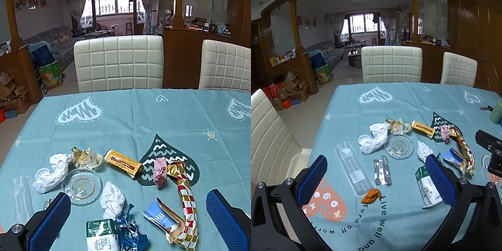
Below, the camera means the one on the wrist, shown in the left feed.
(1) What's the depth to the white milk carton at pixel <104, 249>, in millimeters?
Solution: Approximately 204 mm.
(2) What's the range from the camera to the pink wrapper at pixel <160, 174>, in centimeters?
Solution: 30.7 cm, roughly.
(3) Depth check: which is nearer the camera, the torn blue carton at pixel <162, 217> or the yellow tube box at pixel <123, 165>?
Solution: The torn blue carton.
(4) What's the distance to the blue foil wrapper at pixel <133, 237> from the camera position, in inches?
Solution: 9.0 in or so.
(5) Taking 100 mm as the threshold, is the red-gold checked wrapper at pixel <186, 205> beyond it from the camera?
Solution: Yes
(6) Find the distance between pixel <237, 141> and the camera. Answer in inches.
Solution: The camera is 16.4 in from pixel <237, 141>.
